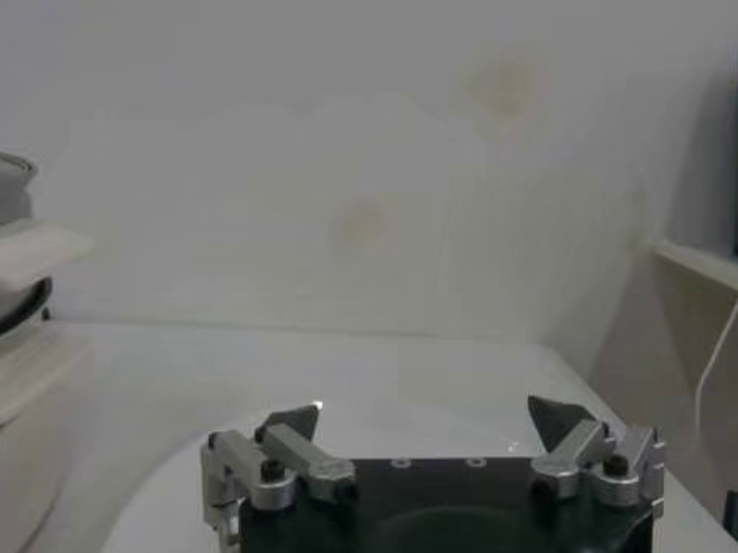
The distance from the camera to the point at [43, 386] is twenty-seven centimetres.
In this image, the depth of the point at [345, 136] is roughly sixty centimetres.
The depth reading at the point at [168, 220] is sixty centimetres.
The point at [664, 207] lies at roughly sixty-seven centimetres from the camera.
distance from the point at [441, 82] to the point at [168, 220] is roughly thirty-five centimetres
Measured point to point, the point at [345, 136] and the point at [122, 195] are twenty-five centimetres apart.
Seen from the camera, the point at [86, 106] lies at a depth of fifty-seven centimetres.
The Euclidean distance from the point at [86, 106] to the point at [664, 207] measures seventy centimetres.
